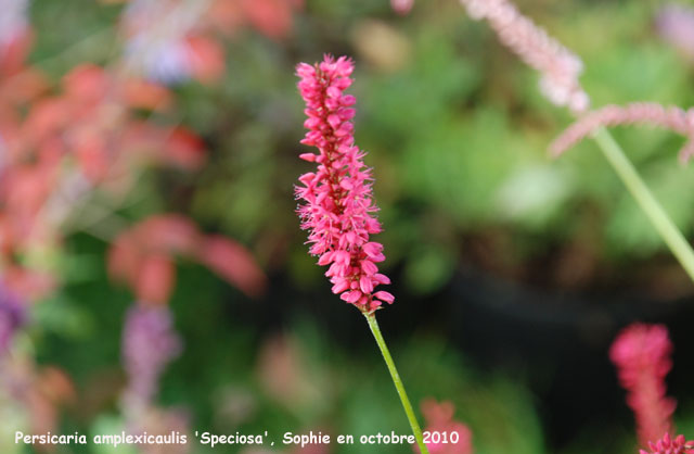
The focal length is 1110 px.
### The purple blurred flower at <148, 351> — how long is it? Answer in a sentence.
The object referred to as the purple blurred flower at <148, 351> is roughly 4.8 cm long.

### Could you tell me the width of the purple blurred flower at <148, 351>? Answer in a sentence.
To grasp the purple blurred flower at <148, 351>, the gripper must open about 2.6 cm.

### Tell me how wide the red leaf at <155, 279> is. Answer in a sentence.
Side to side, the width of the red leaf at <155, 279> is about 2.4 cm.

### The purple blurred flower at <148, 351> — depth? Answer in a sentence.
The purple blurred flower at <148, 351> lies at roughly 51.4 cm from the camera.

